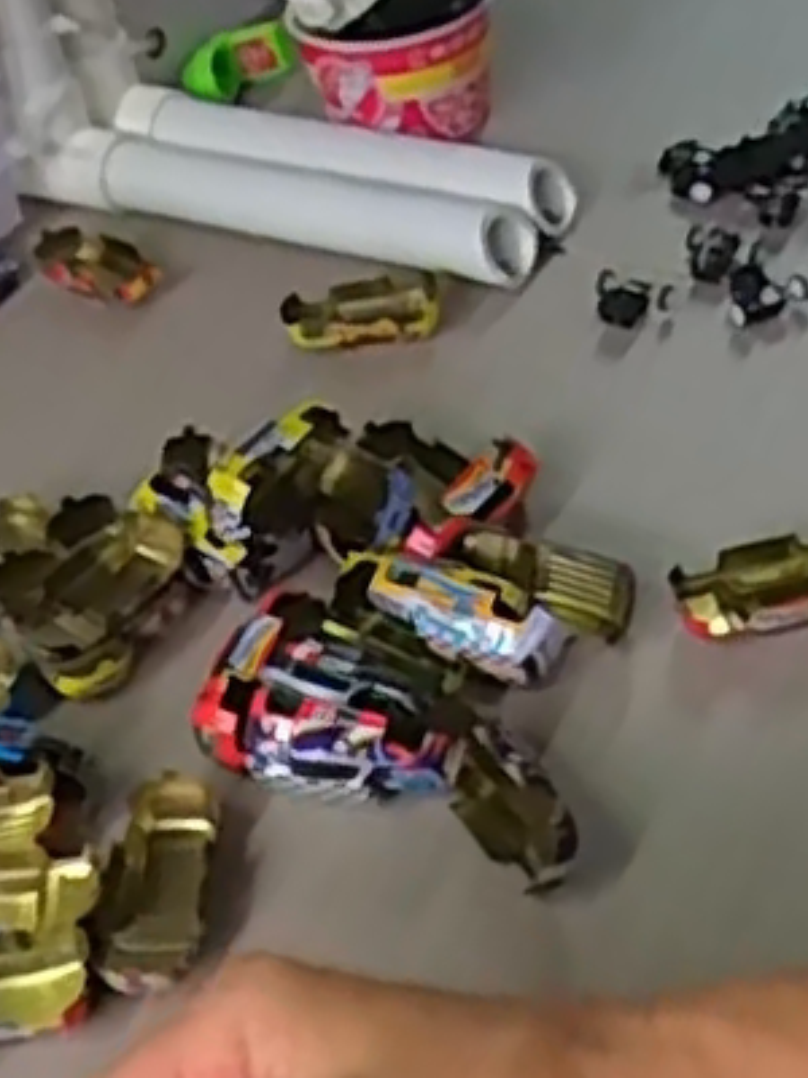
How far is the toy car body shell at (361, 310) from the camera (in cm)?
63.2
